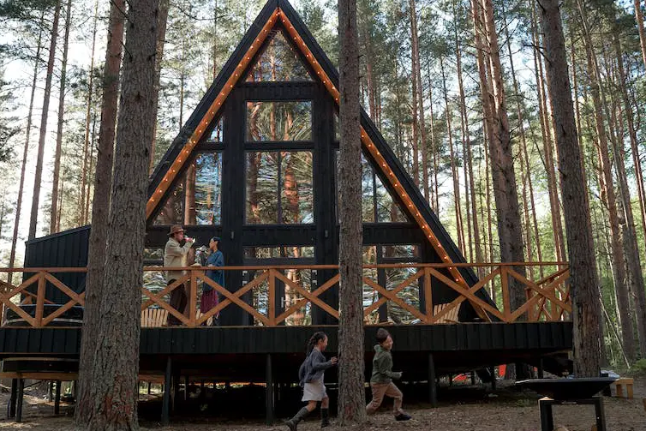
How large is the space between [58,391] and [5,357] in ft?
5.29

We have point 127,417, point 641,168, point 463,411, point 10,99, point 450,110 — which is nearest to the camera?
point 127,417

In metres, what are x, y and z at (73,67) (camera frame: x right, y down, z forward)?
(-4.65, -2.76, 11.13)

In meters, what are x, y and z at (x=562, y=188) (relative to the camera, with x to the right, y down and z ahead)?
(3.57, -0.41, 9.26)

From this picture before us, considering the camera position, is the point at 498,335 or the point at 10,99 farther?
the point at 10,99

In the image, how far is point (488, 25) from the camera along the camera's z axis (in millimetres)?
14898

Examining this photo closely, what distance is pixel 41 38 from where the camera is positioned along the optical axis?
666 inches

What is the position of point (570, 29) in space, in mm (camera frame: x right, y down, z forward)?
(8909, -6712, 22421)

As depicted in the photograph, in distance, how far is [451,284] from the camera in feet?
34.7

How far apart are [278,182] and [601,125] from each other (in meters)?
12.8

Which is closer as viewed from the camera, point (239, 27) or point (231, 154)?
point (231, 154)

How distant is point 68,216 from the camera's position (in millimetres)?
35295

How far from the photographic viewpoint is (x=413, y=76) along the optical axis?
2287cm

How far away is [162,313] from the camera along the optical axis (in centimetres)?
1054

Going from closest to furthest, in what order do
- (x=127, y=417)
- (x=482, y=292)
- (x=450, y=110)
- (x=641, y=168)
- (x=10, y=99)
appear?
(x=127, y=417) → (x=482, y=292) → (x=10, y=99) → (x=641, y=168) → (x=450, y=110)

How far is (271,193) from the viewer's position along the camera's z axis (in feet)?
44.7

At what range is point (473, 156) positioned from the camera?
1203 inches

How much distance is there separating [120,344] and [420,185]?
19.0 meters

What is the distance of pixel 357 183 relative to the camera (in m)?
8.39

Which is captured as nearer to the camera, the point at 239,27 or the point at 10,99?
the point at 10,99

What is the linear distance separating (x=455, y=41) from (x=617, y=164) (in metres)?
7.52

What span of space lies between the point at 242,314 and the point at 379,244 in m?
3.38

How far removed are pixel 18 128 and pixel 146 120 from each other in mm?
9447
